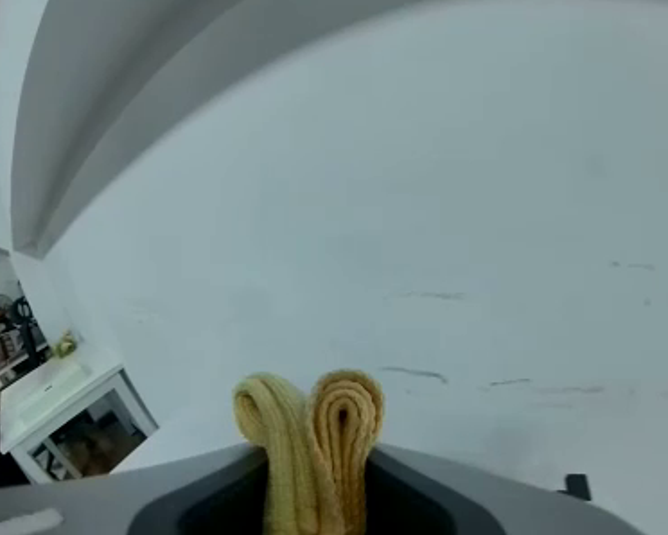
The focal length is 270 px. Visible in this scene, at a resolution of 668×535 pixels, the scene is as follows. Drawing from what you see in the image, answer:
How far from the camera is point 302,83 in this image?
9.86 inches

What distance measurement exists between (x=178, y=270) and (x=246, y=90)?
0.311 meters

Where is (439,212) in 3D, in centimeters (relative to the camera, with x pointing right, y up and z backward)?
(9.0, 4.9, -22.9)

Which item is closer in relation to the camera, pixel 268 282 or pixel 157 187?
pixel 268 282

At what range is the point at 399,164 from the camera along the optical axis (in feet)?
0.766

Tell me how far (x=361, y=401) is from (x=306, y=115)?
26.5 centimetres

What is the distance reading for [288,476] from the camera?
0.075 m

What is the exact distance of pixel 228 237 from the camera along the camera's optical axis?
35.6 centimetres

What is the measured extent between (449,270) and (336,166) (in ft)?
0.471

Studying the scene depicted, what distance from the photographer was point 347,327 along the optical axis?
30.7cm

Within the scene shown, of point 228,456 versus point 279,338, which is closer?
point 228,456

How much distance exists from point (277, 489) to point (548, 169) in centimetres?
26.3

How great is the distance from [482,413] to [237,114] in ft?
1.447

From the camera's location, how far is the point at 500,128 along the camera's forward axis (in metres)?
0.188

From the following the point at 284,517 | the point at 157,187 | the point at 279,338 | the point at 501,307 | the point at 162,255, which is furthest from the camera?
the point at 162,255

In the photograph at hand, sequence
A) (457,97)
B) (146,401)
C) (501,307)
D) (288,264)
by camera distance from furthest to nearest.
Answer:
1. (146,401)
2. (288,264)
3. (501,307)
4. (457,97)

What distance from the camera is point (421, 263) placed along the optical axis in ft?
0.813

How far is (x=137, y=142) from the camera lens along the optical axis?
40.1cm

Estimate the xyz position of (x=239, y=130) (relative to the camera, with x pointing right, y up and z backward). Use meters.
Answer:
(-0.108, 0.164, -0.300)

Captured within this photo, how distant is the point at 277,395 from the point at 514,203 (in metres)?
0.222

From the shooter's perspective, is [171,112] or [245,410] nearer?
[245,410]

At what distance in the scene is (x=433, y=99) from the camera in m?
0.205

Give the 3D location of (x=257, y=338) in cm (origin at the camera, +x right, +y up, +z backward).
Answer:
(-11.6, -10.6, -39.0)
